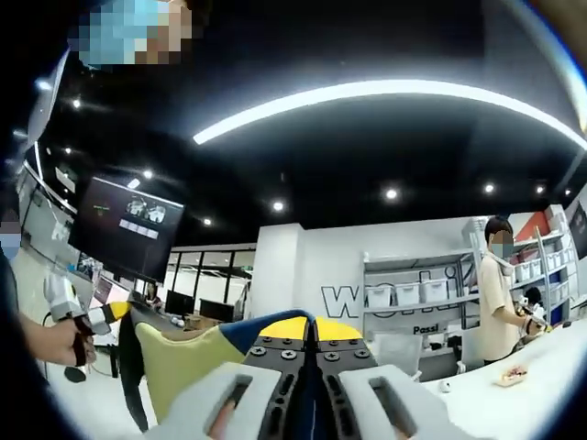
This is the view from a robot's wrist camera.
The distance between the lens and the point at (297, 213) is 3.31 m.
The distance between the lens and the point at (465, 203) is 2.63 m.
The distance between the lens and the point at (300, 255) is 3.01 m.
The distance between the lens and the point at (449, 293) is 2.08 m.
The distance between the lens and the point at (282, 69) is 1.35 m.
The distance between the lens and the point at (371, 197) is 2.95 m.
